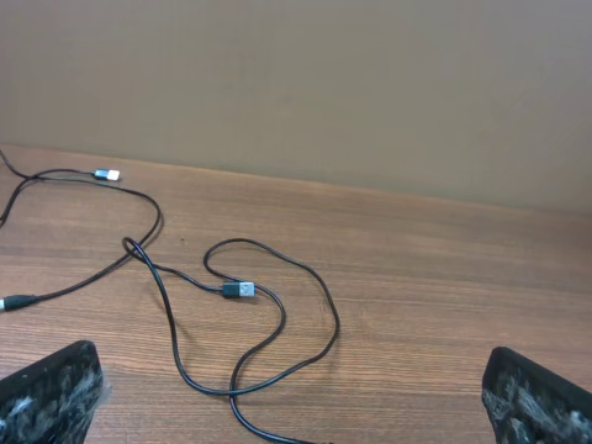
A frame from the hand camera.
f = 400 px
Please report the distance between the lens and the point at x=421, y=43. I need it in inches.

22 inches

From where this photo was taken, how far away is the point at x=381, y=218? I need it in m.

0.56 meters

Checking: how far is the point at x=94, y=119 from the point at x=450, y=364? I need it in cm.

56 centimeters

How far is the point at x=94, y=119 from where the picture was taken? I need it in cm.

58 centimeters

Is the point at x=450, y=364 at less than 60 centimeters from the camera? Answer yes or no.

Yes

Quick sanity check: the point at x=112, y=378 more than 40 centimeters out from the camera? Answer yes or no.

No

